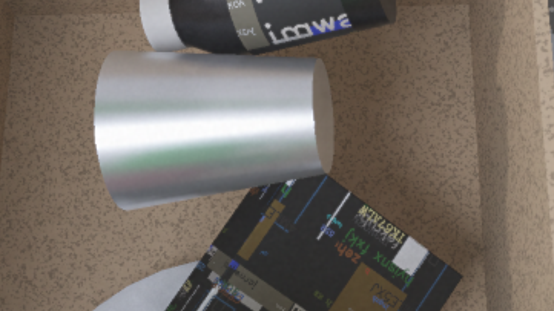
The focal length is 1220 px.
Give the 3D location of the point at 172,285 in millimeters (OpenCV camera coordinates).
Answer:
(-51, 64, 602)

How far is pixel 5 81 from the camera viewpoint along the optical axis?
25.82 inches

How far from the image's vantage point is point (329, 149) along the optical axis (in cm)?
50.4

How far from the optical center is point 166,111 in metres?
0.48

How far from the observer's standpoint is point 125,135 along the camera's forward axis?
48.1cm

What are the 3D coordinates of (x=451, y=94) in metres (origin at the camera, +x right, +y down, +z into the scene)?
(0.092, -0.032, 0.642)

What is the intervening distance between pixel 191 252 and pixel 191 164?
0.483 ft

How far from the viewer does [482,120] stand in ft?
1.97

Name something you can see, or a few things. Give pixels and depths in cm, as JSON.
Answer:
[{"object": "cup", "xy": [209, 124], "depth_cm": 47.8}]

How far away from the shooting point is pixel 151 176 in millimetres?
487

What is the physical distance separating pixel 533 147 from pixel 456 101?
21.5 cm

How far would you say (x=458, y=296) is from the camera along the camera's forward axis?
1.988 feet

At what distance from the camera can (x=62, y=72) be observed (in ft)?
2.17
